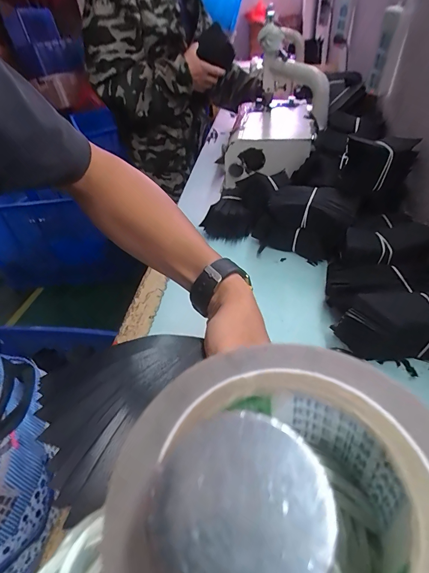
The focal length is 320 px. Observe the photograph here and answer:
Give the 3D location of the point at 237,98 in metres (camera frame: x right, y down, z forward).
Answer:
(0.092, -0.755, 1.296)

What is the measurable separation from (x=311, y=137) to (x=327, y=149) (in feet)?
0.17

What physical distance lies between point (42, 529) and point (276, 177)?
29.16 inches

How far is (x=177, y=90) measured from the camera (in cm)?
93.3

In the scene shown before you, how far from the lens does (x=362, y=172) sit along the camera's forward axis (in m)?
0.63

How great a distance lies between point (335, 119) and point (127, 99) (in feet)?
1.93

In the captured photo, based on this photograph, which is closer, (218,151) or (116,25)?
(116,25)

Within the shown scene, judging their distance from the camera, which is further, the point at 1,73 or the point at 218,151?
the point at 218,151

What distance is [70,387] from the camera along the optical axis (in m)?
0.25

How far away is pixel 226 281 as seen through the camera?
27.7cm

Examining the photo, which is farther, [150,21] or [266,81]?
[266,81]

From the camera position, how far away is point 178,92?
0.94 m

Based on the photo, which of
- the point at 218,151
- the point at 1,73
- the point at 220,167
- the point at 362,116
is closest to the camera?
the point at 1,73

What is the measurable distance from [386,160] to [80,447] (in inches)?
25.10

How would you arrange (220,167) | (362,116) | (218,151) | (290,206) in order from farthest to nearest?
1. (218,151)
2. (220,167)
3. (362,116)
4. (290,206)

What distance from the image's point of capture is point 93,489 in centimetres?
22.2

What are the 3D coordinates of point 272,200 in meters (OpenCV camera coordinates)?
(0.114, -0.170, 0.640)

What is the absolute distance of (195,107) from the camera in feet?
3.47

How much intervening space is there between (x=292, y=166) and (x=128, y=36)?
0.56 metres

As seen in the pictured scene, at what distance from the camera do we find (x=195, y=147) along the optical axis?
1.13 meters

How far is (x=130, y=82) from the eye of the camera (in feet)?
2.93

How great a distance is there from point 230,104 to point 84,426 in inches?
55.66

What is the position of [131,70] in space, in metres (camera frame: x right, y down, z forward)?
(-0.225, -0.587, 0.877)
